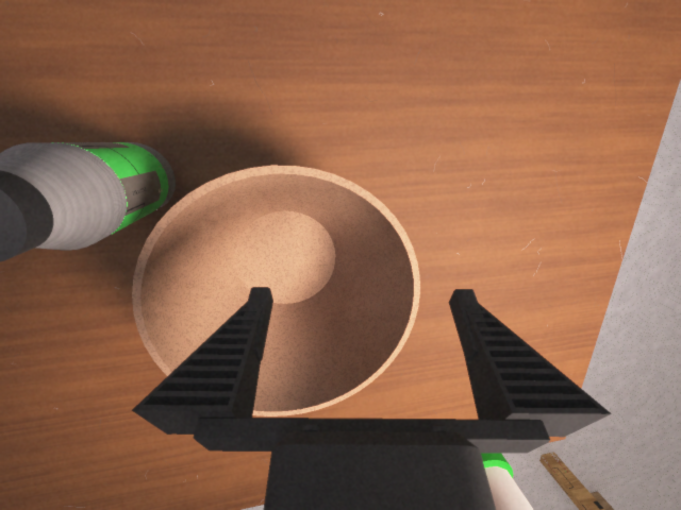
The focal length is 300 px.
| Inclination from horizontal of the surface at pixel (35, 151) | 67° |
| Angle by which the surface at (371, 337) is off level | 70° |
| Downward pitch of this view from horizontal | 67° |
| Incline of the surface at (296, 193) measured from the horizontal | 64° |
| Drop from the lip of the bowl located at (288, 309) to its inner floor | 8.0 centimeters |
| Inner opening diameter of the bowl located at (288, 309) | 15.2 centimeters |
